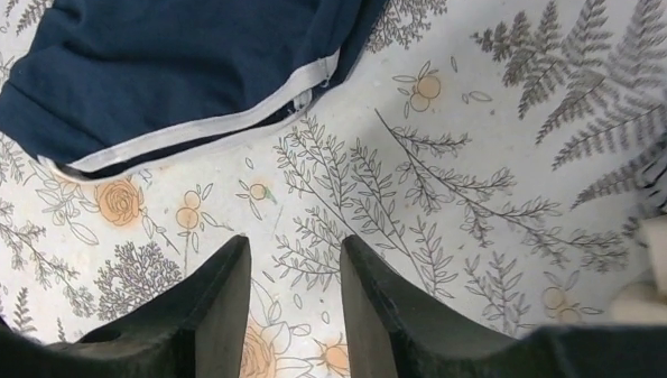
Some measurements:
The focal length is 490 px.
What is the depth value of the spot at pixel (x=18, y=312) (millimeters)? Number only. 276
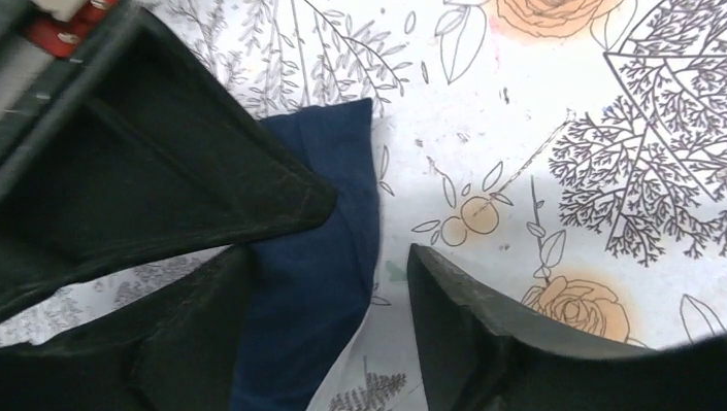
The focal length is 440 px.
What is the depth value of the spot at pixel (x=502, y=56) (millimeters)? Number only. 144
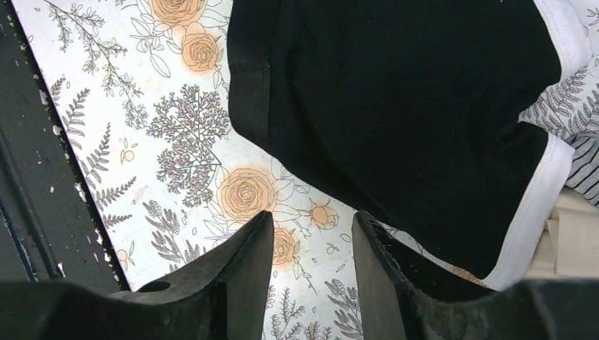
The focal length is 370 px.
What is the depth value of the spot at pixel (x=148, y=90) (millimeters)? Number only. 267
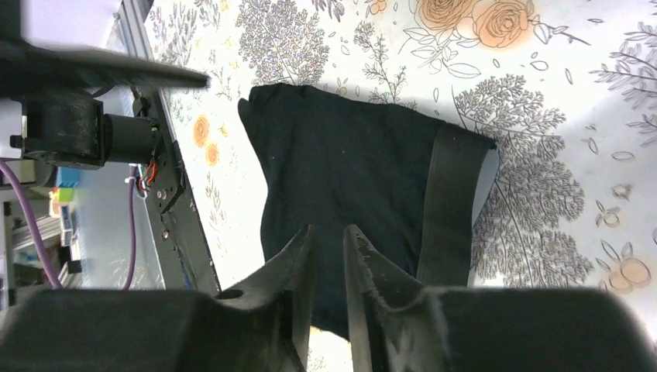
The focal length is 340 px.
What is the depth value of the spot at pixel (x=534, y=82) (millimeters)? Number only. 176
